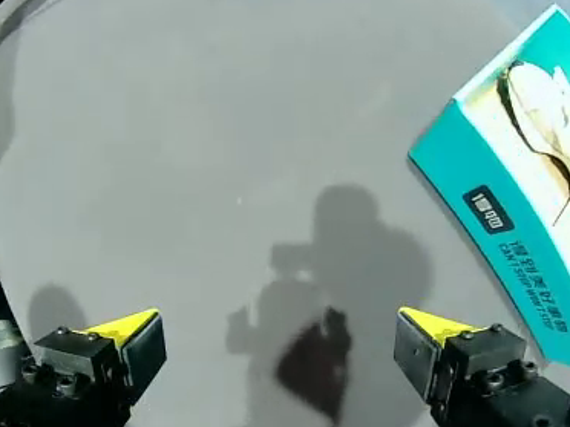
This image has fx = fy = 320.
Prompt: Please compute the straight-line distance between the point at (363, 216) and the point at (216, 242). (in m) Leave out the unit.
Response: 0.173

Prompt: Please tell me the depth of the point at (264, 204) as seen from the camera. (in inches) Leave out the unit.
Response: 14.8

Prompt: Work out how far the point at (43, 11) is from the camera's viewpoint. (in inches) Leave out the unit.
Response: 18.9

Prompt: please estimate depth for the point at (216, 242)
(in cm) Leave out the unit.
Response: 37.3

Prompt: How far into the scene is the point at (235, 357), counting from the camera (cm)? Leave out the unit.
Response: 35.0

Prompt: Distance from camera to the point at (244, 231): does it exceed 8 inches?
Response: Yes.

